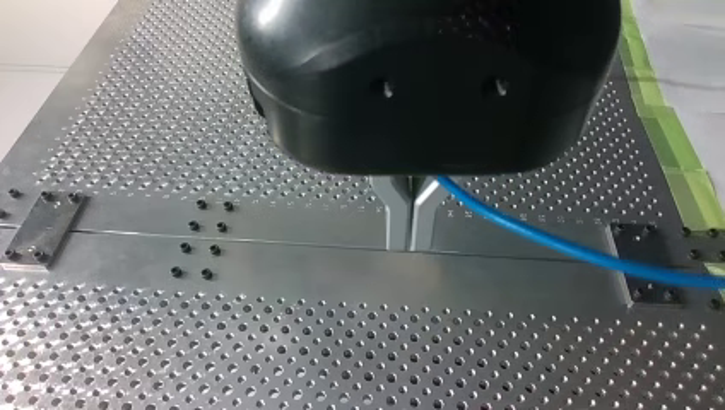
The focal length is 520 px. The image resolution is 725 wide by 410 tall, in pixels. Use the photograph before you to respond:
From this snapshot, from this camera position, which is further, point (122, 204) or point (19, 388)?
point (122, 204)

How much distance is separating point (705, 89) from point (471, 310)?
0.524 meters

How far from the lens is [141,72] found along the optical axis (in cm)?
73.4

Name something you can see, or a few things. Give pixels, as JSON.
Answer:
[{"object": "blue cable", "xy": [548, 245]}]

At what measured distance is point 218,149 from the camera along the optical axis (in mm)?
636

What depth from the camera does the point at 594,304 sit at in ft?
1.651

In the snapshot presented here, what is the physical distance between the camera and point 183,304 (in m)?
0.500

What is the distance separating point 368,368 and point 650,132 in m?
0.482

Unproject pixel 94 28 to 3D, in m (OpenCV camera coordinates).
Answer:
(-0.460, -0.325, 0.877)

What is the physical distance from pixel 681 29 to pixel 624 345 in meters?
0.620

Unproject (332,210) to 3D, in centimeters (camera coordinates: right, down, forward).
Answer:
(-4.0, -1.1, 57.5)

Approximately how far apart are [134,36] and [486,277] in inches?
25.22

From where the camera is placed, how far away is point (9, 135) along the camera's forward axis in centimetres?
70.9

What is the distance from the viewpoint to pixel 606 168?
0.624 metres

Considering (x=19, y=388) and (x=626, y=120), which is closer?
(x=19, y=388)

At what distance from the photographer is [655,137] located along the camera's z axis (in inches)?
25.99

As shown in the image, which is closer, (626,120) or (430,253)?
(430,253)

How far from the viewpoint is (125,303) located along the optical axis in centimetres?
49.7
